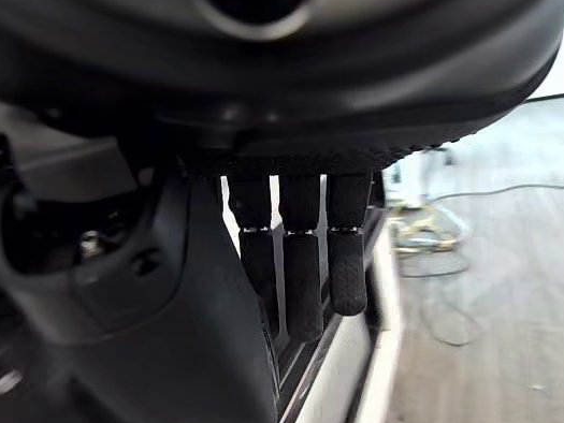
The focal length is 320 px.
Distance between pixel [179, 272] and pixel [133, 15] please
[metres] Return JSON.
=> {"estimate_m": 0.041}
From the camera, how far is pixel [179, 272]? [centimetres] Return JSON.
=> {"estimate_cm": 6.0}
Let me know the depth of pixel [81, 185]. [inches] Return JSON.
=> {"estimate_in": 2.1}
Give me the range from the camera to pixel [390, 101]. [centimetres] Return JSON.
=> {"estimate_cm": 6.1}
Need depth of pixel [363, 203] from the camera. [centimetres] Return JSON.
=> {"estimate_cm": 13.3}
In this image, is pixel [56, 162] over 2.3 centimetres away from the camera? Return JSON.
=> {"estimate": true}
